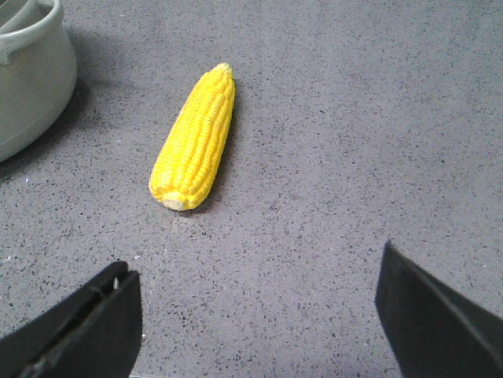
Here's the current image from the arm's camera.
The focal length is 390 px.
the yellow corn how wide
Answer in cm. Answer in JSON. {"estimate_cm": 4.8}
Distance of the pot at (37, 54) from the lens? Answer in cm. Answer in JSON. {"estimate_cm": 33.5}
